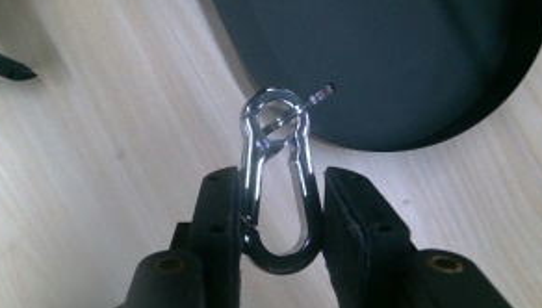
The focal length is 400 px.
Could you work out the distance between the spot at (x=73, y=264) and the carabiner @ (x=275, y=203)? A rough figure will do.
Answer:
12cm.
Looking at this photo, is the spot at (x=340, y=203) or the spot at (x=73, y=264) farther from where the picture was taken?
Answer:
The spot at (x=73, y=264).
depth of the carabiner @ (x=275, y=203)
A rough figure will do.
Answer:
23cm.
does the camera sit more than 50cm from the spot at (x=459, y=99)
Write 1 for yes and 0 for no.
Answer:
0
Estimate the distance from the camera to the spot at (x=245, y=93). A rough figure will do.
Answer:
22cm.
